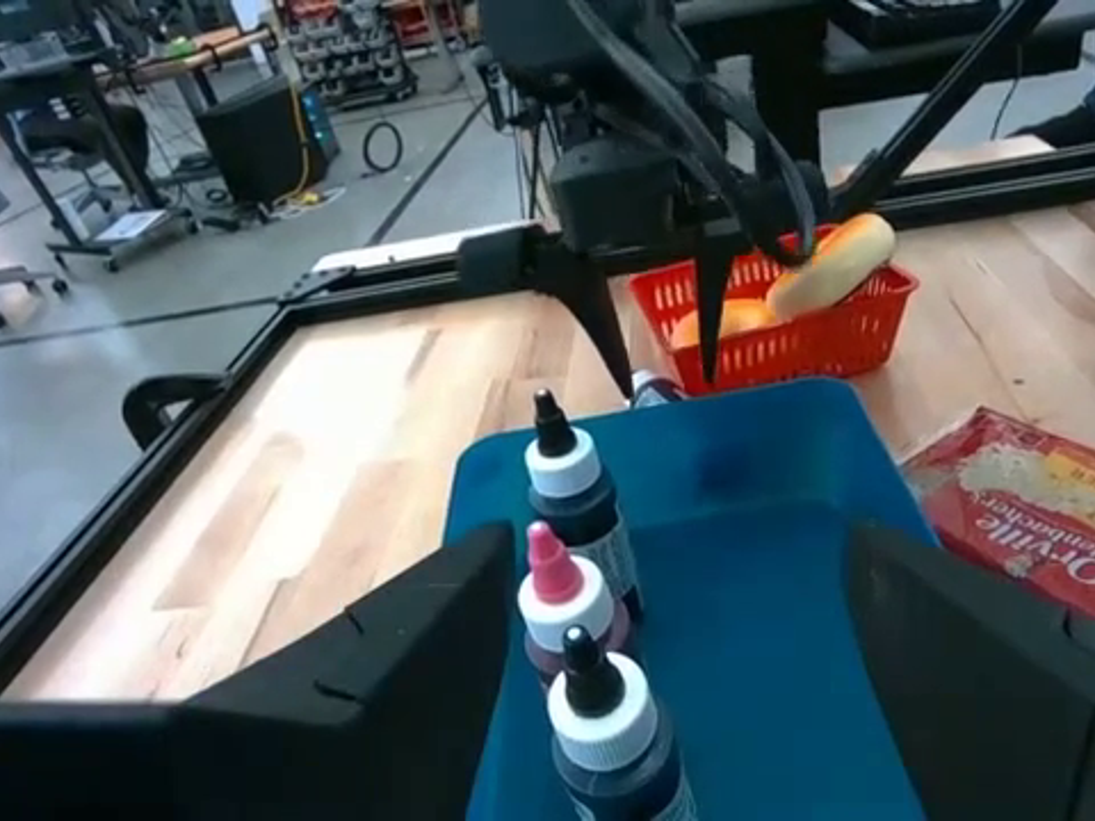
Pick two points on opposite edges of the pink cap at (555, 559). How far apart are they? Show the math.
Actual span ≈ 2.2 cm
Endpoints: (552, 532), (560, 603)
Span in pixels = √((560 − 552)² + (603 − 532)²) = 71 px
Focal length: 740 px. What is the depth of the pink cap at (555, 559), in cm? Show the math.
Distance from the camera = focal length × actual span ÷ span in pixels = 740 × 2.2 ÷ 71 = 22.9 cm
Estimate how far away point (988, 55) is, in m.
0.54
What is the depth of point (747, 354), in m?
0.42
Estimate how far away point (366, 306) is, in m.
0.67
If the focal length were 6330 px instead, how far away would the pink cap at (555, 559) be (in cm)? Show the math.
Distance from the camera = focal length × actual span ÷ span in pixels = 6330 × 2.2 ÷ 71 = 196.1 cm
